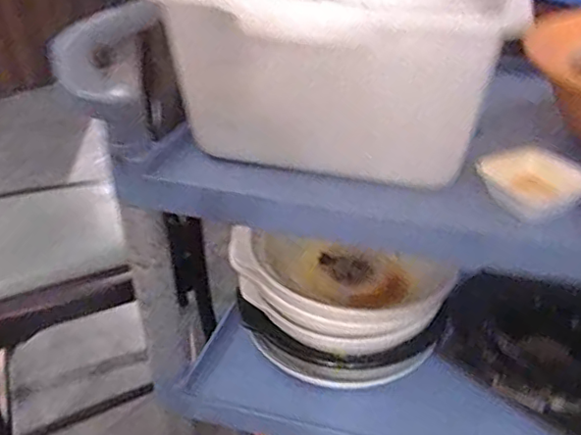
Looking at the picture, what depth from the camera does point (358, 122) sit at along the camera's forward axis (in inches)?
22.48

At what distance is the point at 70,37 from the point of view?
25.64 inches

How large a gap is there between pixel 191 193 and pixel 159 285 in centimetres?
15.6

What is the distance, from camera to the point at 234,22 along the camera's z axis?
0.543m

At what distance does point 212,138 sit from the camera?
2.163 feet

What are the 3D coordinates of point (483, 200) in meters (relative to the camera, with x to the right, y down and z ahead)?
(0.196, -0.017, 0.587)

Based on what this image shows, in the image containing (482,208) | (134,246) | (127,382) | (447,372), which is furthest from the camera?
(127,382)

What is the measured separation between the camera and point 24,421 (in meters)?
1.331

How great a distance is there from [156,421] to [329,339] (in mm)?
721

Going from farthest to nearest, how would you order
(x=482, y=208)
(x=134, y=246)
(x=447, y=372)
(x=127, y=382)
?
(x=127, y=382) → (x=447, y=372) → (x=134, y=246) → (x=482, y=208)

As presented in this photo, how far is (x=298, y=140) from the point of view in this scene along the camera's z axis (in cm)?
61.7

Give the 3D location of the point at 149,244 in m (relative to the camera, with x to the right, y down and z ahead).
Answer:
(-0.164, 0.031, 0.696)

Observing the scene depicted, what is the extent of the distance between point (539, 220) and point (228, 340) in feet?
1.528

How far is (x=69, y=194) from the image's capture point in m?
1.467

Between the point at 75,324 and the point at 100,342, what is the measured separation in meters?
0.084

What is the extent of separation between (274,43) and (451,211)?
237 mm

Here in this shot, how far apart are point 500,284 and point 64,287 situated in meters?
0.800

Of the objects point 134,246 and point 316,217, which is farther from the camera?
point 134,246

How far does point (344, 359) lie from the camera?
78.7 cm

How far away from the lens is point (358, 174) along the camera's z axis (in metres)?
0.627

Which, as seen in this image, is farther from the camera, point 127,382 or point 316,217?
point 127,382

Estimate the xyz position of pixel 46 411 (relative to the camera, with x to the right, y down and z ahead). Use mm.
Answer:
(-548, 439, 1357)

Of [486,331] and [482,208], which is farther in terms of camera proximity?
[486,331]
